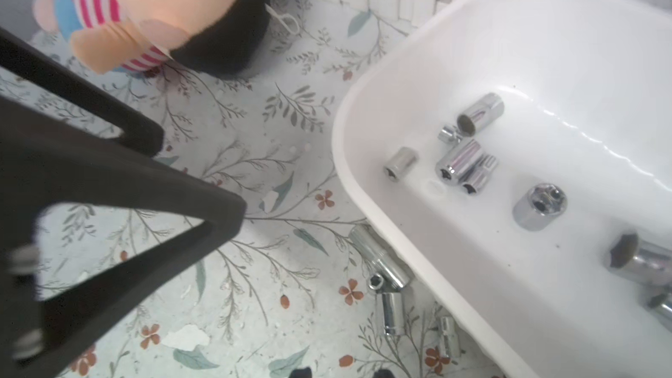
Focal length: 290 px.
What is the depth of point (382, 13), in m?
0.258
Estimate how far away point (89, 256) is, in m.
0.215
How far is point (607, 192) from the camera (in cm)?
17.1
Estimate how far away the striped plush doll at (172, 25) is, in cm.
23.2
